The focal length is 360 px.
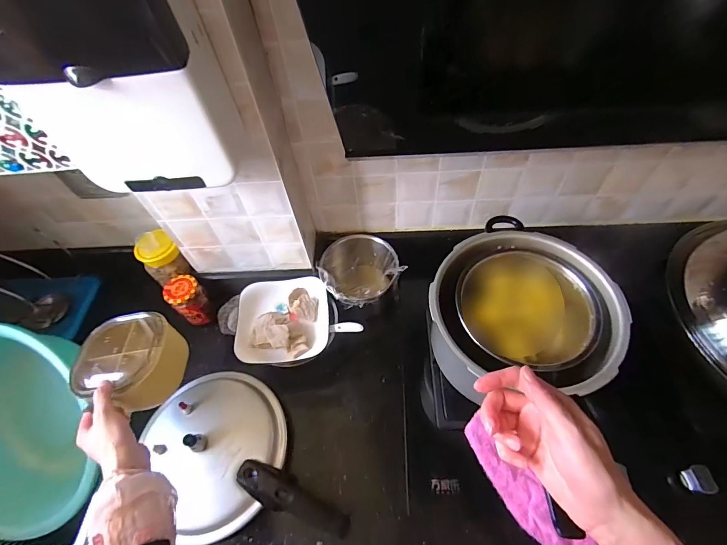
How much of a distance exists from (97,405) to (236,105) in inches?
16.74

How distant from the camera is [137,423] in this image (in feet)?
2.171

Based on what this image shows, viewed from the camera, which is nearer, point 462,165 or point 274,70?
point 274,70

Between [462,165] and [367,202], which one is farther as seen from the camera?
[367,202]

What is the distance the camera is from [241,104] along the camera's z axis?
0.444m

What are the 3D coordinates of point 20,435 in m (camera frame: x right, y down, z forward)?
(-0.685, 0.325, 0.725)

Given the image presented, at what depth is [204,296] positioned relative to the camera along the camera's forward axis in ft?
2.444

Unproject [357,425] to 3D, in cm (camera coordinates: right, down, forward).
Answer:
(-1.0, 27.8, 66.0)

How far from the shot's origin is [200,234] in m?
0.646

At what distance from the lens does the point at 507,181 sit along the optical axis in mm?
656

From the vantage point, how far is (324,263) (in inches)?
28.90

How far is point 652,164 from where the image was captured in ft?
2.080

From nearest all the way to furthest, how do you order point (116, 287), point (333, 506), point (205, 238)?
1. point (333, 506)
2. point (205, 238)
3. point (116, 287)

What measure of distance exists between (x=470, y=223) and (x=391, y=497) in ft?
1.703

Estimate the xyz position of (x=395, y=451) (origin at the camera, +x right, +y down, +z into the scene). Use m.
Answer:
(0.055, 0.306, 0.620)

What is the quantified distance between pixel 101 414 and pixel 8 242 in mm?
424

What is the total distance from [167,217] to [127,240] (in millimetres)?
241

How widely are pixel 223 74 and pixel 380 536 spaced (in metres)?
0.677

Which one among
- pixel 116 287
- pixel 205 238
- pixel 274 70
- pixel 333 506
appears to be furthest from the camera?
pixel 116 287

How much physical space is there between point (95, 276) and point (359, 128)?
66.1 cm

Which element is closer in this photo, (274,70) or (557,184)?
(274,70)

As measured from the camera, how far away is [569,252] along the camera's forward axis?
560 millimetres

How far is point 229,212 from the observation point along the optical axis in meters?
0.603
